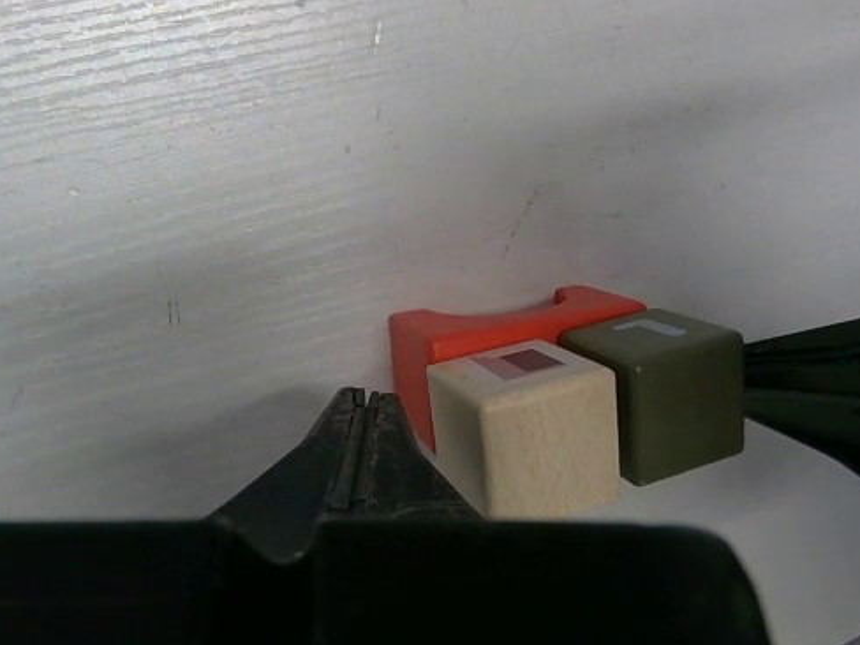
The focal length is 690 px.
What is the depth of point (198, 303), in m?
0.166
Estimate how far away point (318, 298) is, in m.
0.175
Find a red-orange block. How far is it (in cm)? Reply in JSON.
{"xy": [429, 339], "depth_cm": 15.7}
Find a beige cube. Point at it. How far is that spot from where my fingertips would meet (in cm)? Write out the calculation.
Where the fingertips would meet: at (368, 407), depth ≈ 14.9 cm
Beige cube: at (526, 411), depth ≈ 13.2 cm
Forward = object depth - fingertip depth = 13.2 - 14.9 = -1.7 cm
Right of the fingertips ≈ 3.0 cm
Down from the fingertips ≈ -0.1 cm
Total distance = sqrt(forward^2 + right^2 + down^2) = sqrt((-1.7)^2 + 3.0^2 + (-0.1)^2) = 3.4 cm
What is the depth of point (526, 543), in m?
0.034
